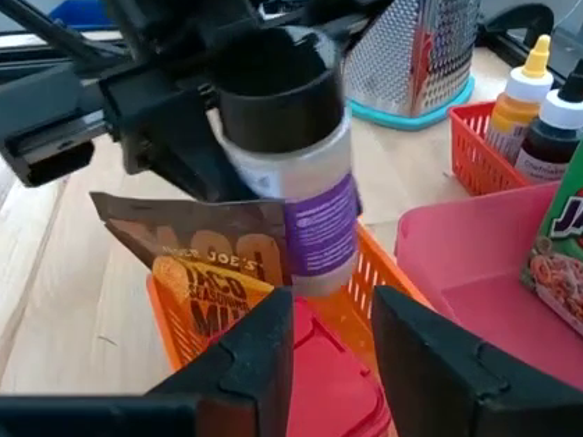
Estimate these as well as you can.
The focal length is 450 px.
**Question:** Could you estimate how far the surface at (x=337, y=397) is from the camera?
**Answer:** 15.2 centimetres

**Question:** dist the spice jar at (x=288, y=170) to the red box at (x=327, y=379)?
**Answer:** 7.4 centimetres

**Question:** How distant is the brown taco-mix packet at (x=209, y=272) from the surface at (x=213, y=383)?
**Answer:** 12.6 centimetres

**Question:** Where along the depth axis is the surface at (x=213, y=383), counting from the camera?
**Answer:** 6.1 centimetres

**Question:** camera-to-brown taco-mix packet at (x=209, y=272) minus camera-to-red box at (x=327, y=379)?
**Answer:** 2.8 centimetres

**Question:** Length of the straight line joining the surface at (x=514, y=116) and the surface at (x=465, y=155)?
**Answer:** 4.9 centimetres

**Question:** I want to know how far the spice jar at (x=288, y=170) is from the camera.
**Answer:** 15.8 centimetres

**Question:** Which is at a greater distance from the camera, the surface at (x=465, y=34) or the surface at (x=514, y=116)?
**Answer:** the surface at (x=465, y=34)

